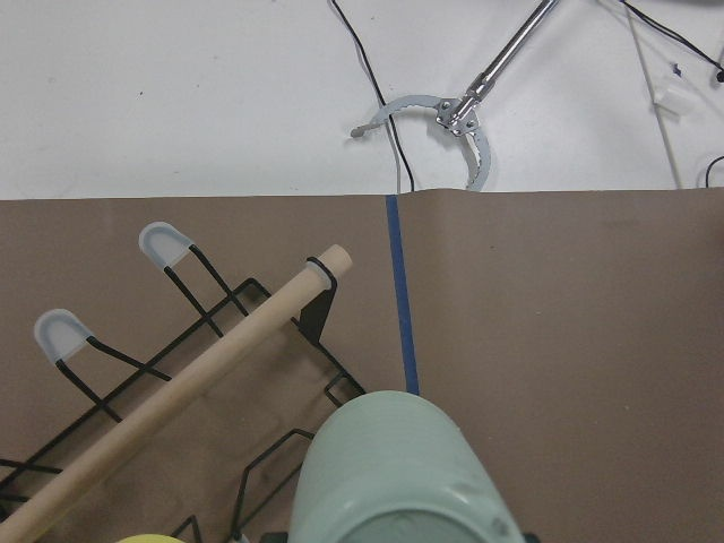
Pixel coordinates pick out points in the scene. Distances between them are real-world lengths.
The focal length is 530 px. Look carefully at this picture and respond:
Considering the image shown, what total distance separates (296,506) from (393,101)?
1.795 feet

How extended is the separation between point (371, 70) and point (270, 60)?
0.395 ft

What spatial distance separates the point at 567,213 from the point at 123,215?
391 mm

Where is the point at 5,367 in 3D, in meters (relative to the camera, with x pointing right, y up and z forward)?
(-0.255, -0.066, 0.374)

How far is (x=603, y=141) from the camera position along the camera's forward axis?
66.5cm

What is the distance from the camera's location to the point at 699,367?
46.8 centimetres

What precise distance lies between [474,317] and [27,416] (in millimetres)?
345

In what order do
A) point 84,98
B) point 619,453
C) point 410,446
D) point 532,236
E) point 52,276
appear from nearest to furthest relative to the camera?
point 410,446 < point 52,276 < point 619,453 < point 532,236 < point 84,98

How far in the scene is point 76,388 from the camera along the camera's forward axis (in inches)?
14.86

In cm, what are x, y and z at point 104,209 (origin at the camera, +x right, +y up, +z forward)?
(-20.7, 5.2, 42.2)

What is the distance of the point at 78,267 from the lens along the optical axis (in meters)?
0.41

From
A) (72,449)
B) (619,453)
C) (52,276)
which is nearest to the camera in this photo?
(72,449)

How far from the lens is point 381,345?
0.43 m

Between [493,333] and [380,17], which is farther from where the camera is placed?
[380,17]

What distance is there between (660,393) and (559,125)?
357 millimetres

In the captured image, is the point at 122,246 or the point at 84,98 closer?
the point at 122,246

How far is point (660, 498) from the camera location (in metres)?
0.43

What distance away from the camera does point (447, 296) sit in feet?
1.47

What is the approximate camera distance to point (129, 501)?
0.36 m

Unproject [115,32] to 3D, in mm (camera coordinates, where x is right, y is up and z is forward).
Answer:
(-281, 277, 598)

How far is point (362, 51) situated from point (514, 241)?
12.85 inches

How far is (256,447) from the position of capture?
384mm
